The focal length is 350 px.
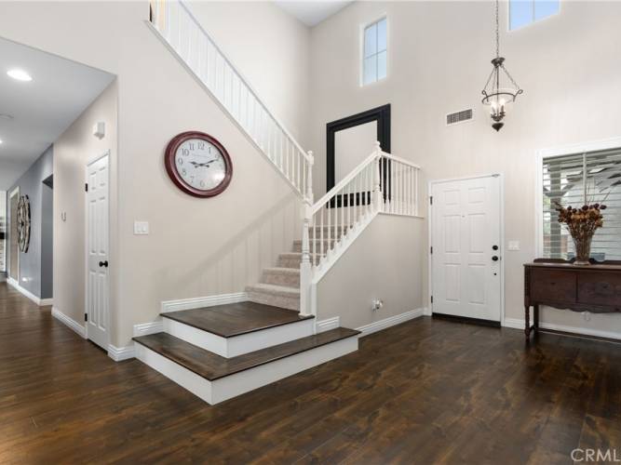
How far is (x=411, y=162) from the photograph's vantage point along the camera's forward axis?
548cm

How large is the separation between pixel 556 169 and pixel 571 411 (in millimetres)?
3029

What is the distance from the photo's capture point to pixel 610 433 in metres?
2.04

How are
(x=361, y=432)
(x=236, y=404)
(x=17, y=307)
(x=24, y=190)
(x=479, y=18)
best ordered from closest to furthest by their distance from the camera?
(x=361, y=432) < (x=236, y=404) < (x=479, y=18) < (x=17, y=307) < (x=24, y=190)

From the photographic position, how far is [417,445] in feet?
6.59

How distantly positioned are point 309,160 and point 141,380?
10.8 feet

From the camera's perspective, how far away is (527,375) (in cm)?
297

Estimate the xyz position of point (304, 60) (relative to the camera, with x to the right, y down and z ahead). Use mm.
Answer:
(-102, -3461, 7079)

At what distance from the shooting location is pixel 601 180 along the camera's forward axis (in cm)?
390

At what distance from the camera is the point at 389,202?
192 inches

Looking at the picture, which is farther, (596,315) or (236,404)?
(596,315)

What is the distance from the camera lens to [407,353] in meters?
3.59

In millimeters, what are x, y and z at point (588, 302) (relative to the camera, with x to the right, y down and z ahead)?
(2955, 745, 3583)

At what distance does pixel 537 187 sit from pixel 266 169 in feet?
11.6

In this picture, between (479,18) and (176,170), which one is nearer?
(176,170)

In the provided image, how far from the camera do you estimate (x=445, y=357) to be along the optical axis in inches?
136

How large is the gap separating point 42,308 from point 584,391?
796cm

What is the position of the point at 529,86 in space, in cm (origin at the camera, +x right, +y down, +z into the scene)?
(284, -190, 442)

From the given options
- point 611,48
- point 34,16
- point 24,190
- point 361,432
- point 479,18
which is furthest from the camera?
point 24,190

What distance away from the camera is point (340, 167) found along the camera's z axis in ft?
21.6

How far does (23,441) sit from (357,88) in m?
6.24

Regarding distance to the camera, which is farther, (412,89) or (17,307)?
(17,307)

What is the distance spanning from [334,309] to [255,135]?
2708 millimetres
